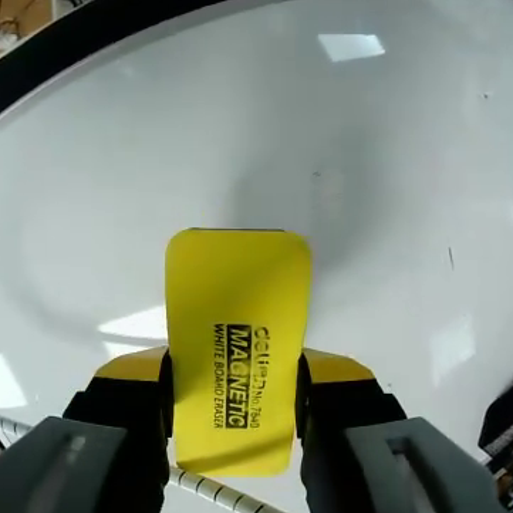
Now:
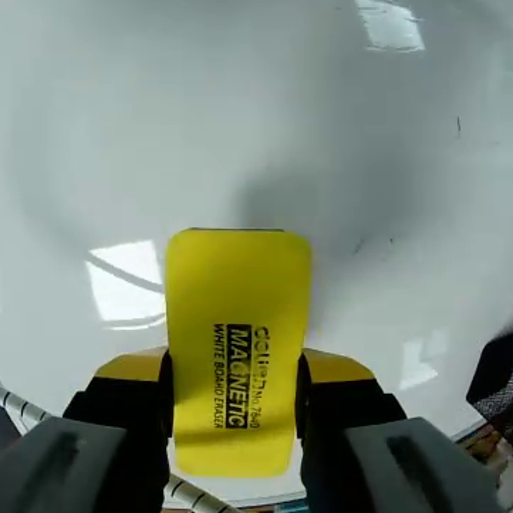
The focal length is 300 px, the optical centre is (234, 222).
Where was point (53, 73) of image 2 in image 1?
[43, 304]
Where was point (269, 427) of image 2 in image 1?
moved
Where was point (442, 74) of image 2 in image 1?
[433, 209]
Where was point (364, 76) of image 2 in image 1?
[354, 255]
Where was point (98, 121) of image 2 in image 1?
[109, 355]
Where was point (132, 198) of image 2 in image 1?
hidden
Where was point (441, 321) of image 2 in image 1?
[442, 415]
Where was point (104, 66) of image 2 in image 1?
[92, 300]
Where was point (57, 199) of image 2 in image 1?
hidden
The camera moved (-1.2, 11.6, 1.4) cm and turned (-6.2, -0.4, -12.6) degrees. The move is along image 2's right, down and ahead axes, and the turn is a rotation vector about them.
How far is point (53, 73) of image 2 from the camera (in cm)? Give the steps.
In image 1: (43, 304)
Lens distortion: too large to triangulate
Depth by eye ≈ 16.8 cm
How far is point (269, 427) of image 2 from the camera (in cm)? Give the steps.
In image 1: it moved, so can't triangulate
Depth by eye ≈ 8.9 cm
